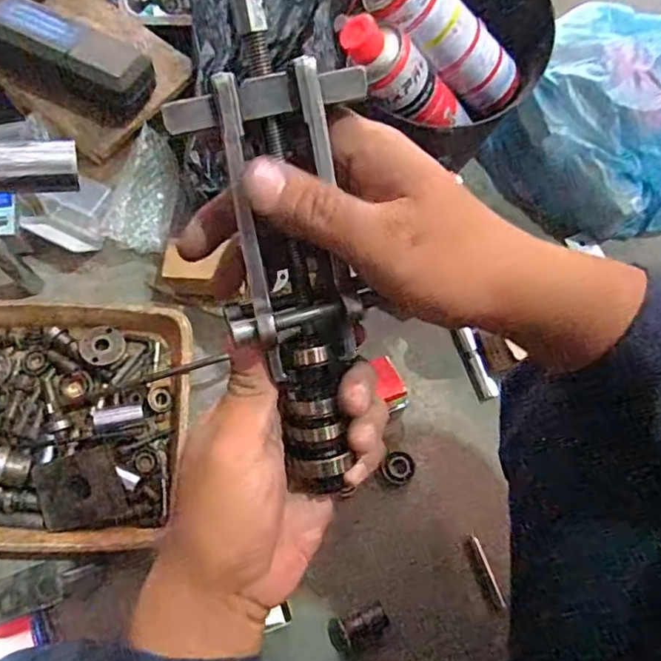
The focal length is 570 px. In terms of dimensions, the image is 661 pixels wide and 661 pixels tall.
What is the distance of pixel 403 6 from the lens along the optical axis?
56.0 centimetres

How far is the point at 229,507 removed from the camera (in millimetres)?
236

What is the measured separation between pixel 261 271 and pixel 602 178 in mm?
620

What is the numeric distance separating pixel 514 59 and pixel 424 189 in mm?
509

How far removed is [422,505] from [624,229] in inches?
17.53

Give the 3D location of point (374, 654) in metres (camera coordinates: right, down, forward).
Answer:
(0.044, 0.346, 0.612)

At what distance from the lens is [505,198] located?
822 millimetres

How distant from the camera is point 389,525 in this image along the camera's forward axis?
66.4 cm

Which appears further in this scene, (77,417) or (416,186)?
(77,417)

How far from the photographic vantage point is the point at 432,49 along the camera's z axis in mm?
598

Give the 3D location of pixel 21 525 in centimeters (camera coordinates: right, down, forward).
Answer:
(-35.1, 22.1, 61.9)

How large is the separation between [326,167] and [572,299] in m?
0.119

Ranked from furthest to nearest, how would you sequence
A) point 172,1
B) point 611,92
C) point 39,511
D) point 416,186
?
point 172,1 > point 611,92 > point 39,511 > point 416,186

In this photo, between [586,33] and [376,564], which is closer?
[376,564]

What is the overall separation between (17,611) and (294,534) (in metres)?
0.384

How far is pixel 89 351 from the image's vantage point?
694mm

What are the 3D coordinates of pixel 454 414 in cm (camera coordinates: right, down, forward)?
(14.8, 10.5, 71.7)

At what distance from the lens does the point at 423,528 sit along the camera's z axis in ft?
2.194

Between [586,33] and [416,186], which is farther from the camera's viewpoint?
[586,33]

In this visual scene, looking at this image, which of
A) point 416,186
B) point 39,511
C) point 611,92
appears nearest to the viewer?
point 416,186

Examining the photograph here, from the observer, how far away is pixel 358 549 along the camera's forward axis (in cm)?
65.3

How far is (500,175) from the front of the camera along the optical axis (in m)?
0.810

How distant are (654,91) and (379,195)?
2.099 ft
